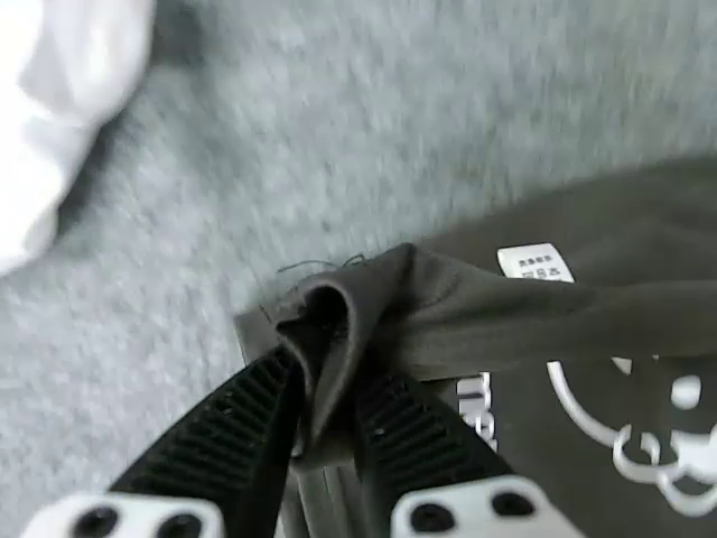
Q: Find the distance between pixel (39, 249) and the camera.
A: ~7.3 in
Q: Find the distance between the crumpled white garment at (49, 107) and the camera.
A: ~6.6 in
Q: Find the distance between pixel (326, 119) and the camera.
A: ~6.8 in
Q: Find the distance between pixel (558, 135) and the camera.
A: ~6.7 in
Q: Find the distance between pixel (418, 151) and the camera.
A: ~6.9 in
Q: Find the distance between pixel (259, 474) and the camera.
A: ~3.4 in
